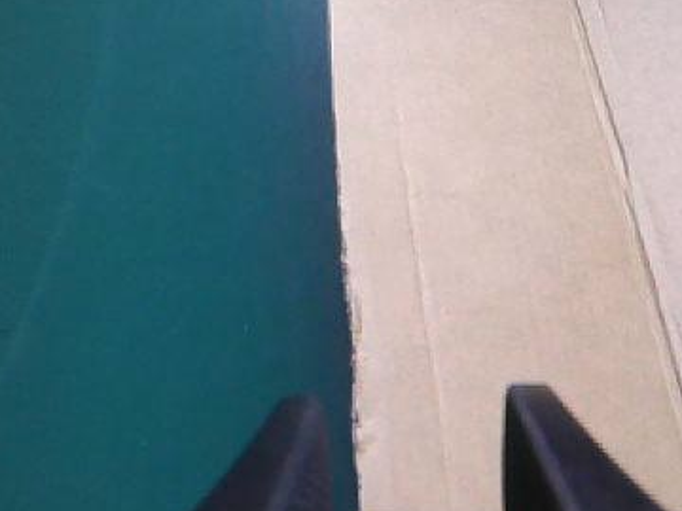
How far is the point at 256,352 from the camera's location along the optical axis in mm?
292

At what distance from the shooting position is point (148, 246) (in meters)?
0.323

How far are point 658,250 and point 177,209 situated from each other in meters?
0.162

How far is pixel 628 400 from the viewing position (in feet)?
0.857

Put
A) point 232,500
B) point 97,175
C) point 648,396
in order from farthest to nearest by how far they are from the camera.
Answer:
point 97,175, point 648,396, point 232,500

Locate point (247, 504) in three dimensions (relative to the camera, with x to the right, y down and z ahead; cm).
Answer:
(-0.9, 2.4, 9.2)

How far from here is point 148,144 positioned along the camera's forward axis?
0.351 metres

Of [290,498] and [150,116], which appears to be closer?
[290,498]

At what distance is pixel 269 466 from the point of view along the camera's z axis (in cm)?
9.9

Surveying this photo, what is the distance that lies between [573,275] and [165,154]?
154 mm

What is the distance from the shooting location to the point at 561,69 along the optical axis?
0.336 metres

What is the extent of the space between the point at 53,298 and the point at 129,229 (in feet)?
0.109

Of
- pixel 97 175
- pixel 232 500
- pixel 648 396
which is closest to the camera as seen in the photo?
pixel 232 500

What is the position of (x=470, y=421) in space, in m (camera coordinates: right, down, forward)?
(0.036, 0.046, 0.261)

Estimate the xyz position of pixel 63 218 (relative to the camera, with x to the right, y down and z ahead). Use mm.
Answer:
(-97, -13, 337)

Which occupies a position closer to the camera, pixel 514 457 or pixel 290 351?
pixel 514 457

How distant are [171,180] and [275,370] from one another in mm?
90

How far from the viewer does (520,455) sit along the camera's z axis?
0.102 m

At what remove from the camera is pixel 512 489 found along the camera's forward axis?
0.107 m

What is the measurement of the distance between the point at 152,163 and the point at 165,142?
1.0 centimetres

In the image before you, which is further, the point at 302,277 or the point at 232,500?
the point at 302,277

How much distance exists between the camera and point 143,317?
307mm

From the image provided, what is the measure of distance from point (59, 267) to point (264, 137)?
8.4cm
